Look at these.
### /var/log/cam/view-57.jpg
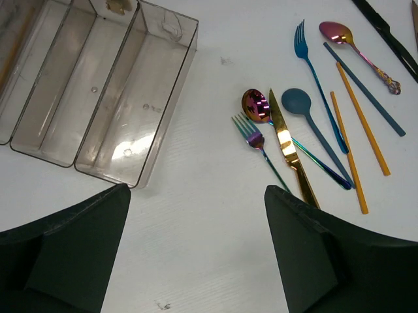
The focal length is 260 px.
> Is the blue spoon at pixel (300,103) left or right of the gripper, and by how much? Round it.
Probably 14 cm to the right.
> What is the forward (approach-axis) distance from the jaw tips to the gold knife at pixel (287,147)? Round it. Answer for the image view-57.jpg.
17 cm from the fingertips.
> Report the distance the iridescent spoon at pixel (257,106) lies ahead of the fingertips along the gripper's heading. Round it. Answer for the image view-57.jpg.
20 cm.
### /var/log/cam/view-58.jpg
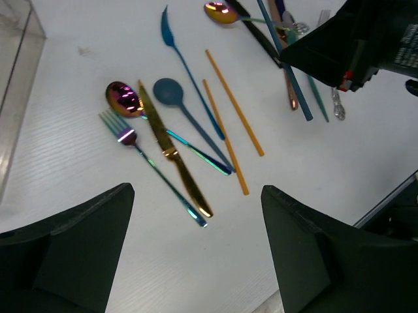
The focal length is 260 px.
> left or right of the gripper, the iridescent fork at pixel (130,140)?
Left, judging by the image.
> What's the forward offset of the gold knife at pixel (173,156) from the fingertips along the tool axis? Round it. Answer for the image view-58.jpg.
15 cm along the approach axis.
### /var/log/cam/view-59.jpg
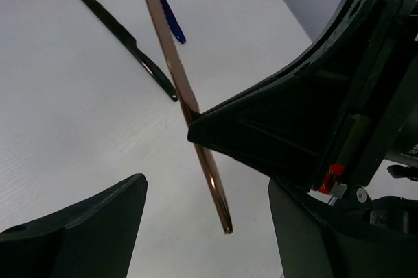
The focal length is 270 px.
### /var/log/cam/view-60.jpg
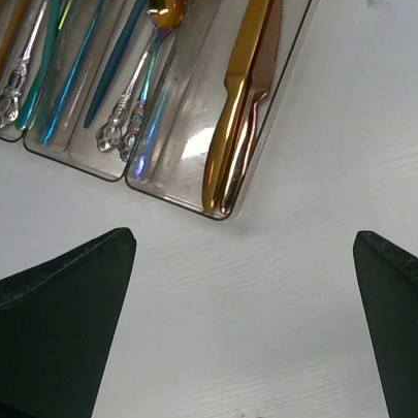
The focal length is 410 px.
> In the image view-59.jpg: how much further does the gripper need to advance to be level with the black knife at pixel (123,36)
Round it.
About 27 cm, forward only.
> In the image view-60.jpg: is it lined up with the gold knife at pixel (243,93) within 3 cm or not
No
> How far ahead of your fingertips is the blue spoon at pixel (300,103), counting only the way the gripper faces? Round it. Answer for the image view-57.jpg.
Around 22 cm forward.
